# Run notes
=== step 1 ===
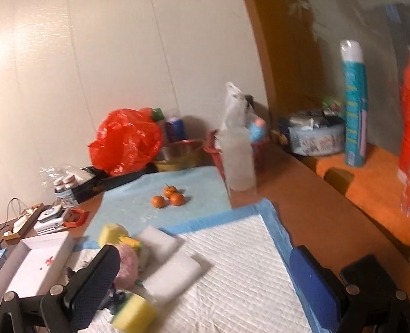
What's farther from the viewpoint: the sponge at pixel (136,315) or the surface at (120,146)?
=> surface at (120,146)
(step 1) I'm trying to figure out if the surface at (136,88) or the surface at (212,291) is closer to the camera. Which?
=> surface at (212,291)
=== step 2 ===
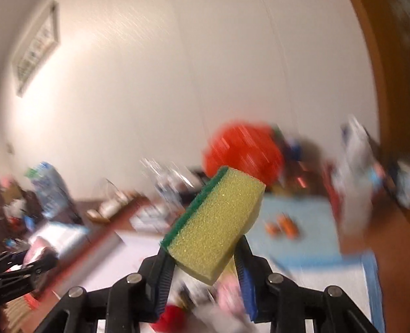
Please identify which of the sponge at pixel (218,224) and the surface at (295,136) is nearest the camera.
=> sponge at pixel (218,224)
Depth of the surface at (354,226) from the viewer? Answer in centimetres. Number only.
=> 37.4
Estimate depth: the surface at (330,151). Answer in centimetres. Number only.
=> 74.2
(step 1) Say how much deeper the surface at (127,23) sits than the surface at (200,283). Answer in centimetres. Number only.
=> 39.3
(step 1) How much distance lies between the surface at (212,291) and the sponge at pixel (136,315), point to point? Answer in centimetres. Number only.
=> 11.6
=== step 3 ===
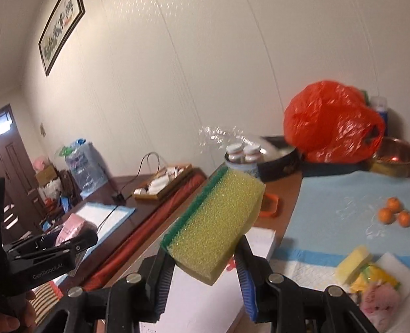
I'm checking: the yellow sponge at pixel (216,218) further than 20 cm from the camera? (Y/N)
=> N
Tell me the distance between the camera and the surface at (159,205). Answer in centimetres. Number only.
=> 84.2
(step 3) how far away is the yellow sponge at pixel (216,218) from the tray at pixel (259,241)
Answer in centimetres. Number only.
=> 30.3
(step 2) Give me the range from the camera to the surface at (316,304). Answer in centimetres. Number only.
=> 5.8
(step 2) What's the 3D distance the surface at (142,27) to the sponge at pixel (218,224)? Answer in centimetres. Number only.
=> 108.3
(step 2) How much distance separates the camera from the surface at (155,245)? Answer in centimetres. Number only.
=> 53.7
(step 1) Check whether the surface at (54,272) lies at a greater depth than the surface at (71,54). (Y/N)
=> N
